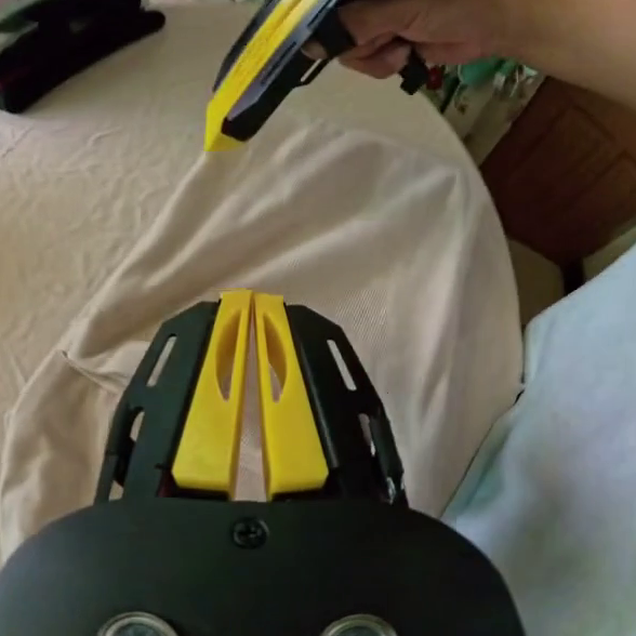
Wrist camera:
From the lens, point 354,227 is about 0.237 m away.
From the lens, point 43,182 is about 0.203 m away.
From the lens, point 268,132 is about 0.256 m away.
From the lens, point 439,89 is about 0.741 m away.
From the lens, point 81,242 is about 0.198 m away.
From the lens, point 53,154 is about 0.213 m away.
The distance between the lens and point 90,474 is 0.145 m.
